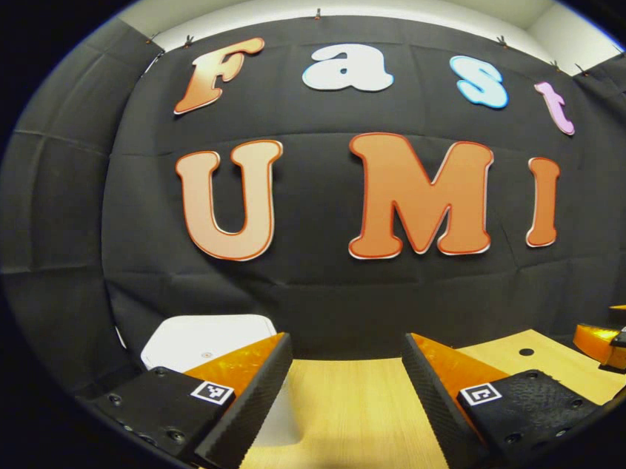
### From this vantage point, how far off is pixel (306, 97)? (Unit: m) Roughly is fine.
The camera is 0.54 m from pixel (306, 97).

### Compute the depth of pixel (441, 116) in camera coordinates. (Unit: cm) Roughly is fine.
The depth is 50 cm.

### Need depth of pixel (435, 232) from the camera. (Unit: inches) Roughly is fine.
21 in.

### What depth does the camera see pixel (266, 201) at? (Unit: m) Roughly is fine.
The depth is 0.57 m.

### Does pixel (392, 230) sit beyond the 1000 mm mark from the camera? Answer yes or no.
no

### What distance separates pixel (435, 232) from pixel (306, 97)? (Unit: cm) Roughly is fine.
Approximately 53 cm.

